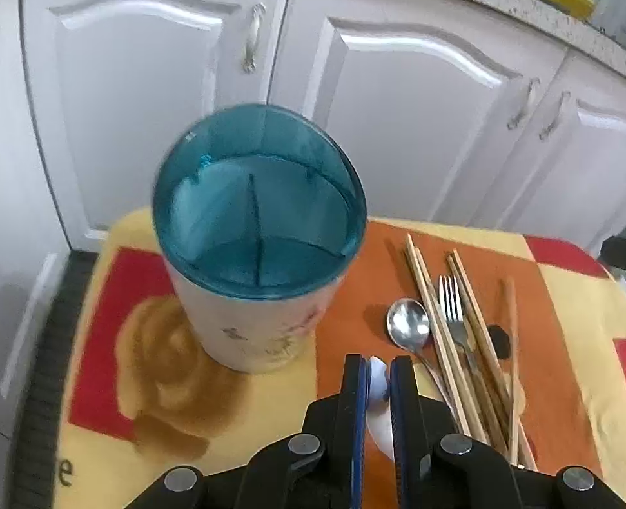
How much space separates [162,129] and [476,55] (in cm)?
52.6

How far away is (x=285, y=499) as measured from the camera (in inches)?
2.44

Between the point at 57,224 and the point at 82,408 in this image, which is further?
the point at 57,224

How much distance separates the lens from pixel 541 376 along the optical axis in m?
0.310

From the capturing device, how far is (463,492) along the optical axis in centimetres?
6.3

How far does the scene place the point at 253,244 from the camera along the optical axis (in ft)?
0.748

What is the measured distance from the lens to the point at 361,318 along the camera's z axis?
324 millimetres

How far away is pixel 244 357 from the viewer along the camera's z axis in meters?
0.250

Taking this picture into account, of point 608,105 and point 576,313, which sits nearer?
point 576,313

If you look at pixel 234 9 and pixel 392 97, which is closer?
pixel 234 9

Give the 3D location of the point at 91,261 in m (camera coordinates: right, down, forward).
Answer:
(-0.555, 0.011, 0.878)

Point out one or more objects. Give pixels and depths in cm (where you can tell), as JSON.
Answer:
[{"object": "chopsticks", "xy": [448, 355], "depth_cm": 31.3}, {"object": "metal spoon", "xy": [408, 322], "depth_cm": 30.9}, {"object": "white spoon", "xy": [379, 391]}, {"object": "fork", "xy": [452, 298], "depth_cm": 34.7}, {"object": "holder cup", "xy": [258, 266], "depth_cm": 23.6}]

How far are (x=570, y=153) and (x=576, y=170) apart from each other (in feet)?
0.171

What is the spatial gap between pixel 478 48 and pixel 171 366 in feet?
1.902

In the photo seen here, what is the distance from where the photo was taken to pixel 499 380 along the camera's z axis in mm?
292

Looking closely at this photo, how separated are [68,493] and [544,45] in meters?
0.770

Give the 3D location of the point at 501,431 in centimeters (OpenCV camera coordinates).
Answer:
(14.4, 13.9, 26.3)

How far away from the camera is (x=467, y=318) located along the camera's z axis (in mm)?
343
